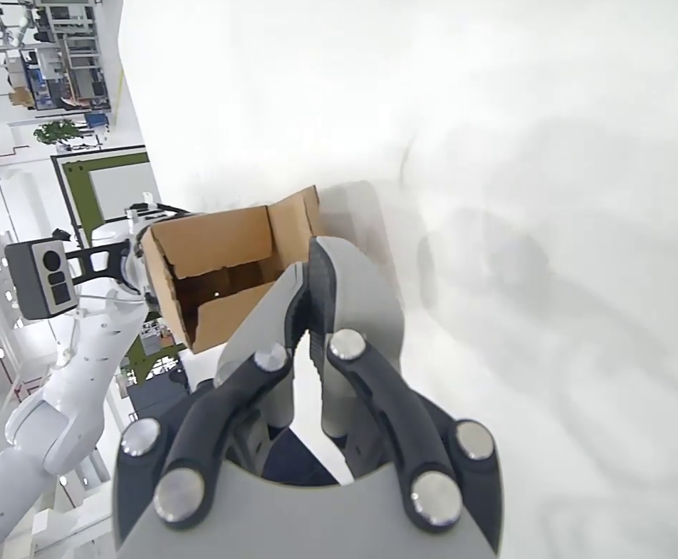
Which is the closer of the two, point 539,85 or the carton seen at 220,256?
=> Point 539,85 is in front.
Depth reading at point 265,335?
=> 0.094 m.
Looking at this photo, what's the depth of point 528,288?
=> Point 528,288 sits about 0.116 m away.
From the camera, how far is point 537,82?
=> Approximately 0.090 m.
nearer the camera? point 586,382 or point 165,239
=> Point 586,382, it seems.
